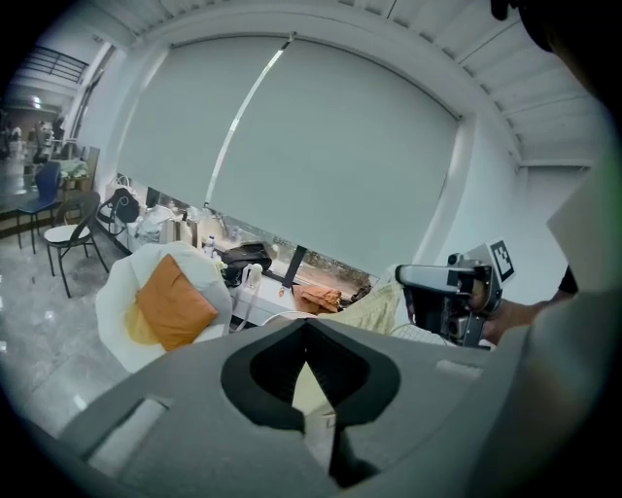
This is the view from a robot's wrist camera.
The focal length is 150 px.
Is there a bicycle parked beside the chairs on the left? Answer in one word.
No

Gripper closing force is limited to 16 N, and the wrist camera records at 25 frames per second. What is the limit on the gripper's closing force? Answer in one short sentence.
The gripper's closing force is limited to 16 N.

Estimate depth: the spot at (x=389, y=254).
About 111.1 cm.

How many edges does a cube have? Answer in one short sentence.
A cube has 12 edges.

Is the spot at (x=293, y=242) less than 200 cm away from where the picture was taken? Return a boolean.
True

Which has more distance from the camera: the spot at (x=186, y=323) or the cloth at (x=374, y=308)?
The spot at (x=186, y=323), I'd say.

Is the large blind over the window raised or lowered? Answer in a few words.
Mostly lowered

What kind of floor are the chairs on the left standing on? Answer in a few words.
A shiny grey floor

